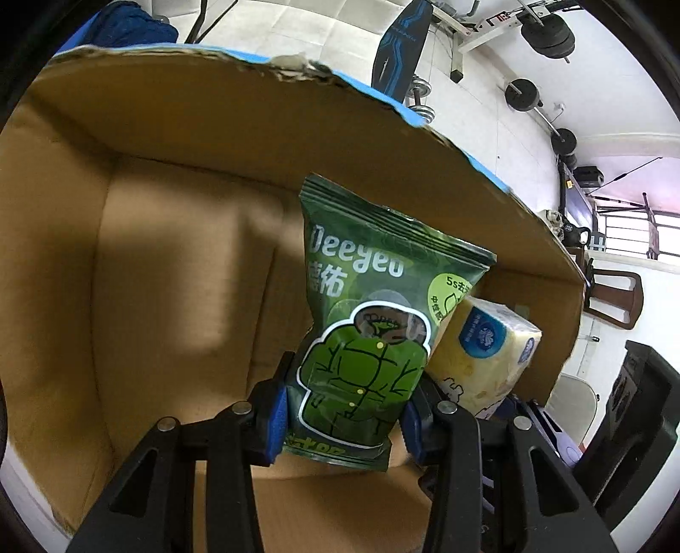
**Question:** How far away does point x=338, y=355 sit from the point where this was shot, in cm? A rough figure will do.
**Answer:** 8

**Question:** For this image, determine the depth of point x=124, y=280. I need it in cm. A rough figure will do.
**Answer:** 11

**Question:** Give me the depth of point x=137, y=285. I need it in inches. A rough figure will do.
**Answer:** 4

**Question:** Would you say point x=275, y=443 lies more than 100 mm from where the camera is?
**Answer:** No

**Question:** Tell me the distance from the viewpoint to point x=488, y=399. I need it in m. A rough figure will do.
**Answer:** 0.12

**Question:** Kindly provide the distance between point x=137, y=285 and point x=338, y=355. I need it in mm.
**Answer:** 116

